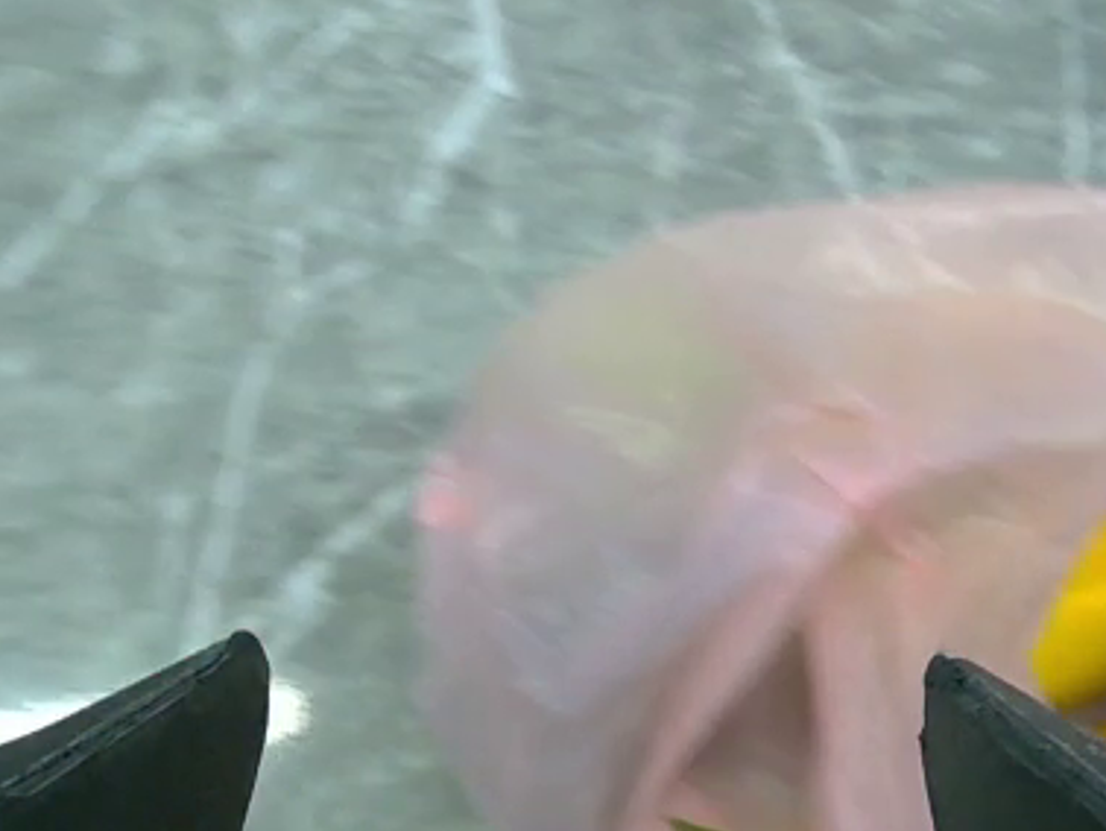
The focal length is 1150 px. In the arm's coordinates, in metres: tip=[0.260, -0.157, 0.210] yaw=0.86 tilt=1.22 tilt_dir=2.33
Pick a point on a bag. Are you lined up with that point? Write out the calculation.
Bag: pixel (794, 457)
Going straight down, the gripper lands at: (440, 810)
Error right in the picture ≈ 0.054 m
Error up in the picture ≈ 0.061 m
Picture right, in the arm's axes = (cos(yaw), sin(yaw)) = (cos(0.86), sin(0.86)) = (0.652, 0.758)
Picture up, in the arm's axes = (-sin(yaw), cos(yaw)) = (-0.758, 0.652)
Move = error right × picture right + error up × picture up = 0.054 × (0.652, 0.758) + 0.061 × (-0.758, 0.652) = (-0.011, 0.081) m
Target = tip + move = (0.260, -0.157) + (-0.011, 0.081) = (0.249, -0.076) m
Distance to move = √((-0.011)² + 0.081²) = 0.082 m
Lined up (within 0.02 m)? 0.082 ≥ 0.02, so no
